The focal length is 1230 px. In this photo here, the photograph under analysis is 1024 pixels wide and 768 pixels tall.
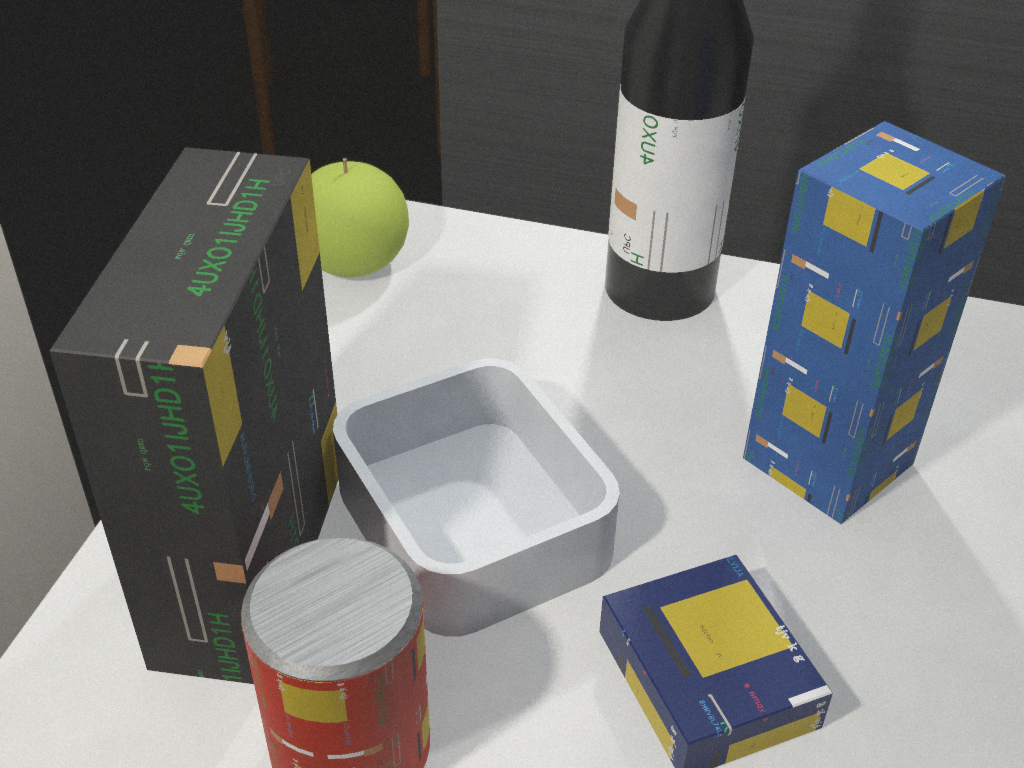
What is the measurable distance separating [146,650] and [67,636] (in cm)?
5.5

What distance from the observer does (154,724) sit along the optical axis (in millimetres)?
585

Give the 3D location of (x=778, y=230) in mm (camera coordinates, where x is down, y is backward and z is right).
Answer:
(-145, -1162, 251)

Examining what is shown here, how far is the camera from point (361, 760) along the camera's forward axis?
0.52 m

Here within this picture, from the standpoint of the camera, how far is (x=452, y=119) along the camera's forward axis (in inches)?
46.59

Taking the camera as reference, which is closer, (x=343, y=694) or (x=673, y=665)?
(x=343, y=694)

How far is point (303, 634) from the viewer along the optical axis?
490mm

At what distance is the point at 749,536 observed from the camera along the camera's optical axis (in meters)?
0.68

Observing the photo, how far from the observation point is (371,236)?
31.83 inches

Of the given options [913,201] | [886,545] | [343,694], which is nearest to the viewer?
[343,694]

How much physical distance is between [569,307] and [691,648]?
0.31 meters

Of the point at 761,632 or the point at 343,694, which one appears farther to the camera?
the point at 761,632

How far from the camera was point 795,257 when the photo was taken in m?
0.62

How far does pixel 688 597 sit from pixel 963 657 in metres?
0.14

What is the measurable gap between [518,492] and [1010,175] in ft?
2.01

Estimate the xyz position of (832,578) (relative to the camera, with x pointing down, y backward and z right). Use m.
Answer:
(0.104, -0.657, 0.171)

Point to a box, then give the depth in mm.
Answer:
(866, 313), 602 mm

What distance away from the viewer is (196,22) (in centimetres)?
321.6
